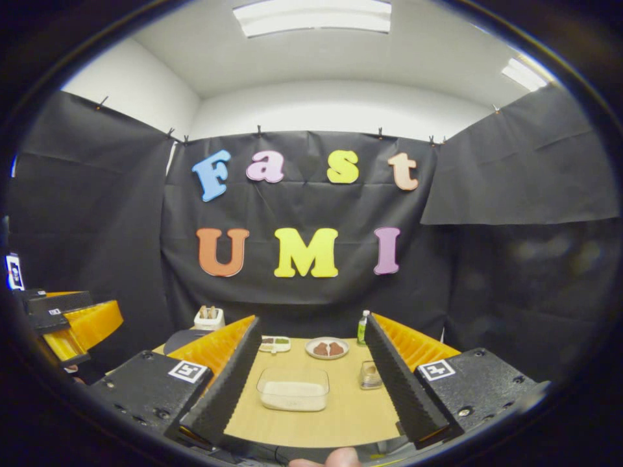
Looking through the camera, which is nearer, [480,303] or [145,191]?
[480,303]

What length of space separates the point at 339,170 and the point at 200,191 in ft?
2.883

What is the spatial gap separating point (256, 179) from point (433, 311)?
58.08 inches

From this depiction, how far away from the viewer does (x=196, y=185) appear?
3.617 feet

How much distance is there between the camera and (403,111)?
1527 mm

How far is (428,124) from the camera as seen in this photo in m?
1.483

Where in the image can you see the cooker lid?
(185,338)

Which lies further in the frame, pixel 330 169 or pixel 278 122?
pixel 278 122

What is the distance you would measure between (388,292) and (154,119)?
2509 millimetres

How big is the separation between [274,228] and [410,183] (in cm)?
96.8

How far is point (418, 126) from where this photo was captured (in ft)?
4.846

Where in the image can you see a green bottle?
[363,326]

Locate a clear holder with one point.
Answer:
(370, 375)

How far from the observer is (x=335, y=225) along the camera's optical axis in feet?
4.032

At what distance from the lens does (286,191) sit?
121.9 cm

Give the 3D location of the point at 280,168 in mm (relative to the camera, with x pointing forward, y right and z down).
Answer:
(1229, -189, -458)

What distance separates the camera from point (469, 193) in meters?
0.908

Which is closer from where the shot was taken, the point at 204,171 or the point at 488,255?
the point at 488,255

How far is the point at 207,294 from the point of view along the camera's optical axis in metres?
1.047

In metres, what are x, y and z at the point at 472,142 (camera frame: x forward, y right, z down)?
(0.924, 1.040, -0.678)
